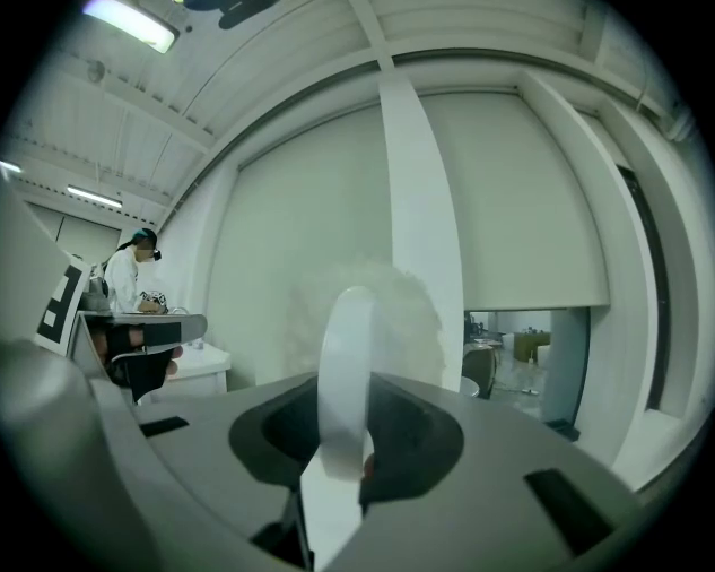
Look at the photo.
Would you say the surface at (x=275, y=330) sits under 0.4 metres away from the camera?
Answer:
no
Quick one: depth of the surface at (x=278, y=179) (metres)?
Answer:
1.048 metres
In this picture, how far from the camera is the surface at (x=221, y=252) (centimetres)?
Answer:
116.7 centimetres
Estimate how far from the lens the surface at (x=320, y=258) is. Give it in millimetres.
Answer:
802 millimetres
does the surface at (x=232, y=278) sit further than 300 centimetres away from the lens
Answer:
no
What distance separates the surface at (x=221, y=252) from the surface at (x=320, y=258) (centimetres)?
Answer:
101.6 centimetres
